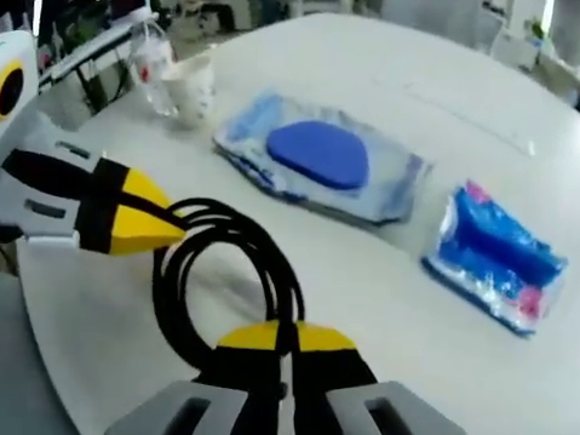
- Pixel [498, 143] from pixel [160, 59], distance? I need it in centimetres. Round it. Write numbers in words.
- Forty-nine centimetres
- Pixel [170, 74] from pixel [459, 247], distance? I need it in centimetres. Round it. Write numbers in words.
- Thirty-seven centimetres
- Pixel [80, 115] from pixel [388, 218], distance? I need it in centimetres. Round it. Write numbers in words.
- One hundred seventy-seven centimetres
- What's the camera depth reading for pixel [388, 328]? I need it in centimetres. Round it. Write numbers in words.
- Sixteen centimetres
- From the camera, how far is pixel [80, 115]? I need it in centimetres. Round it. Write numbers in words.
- One hundred eleven centimetres
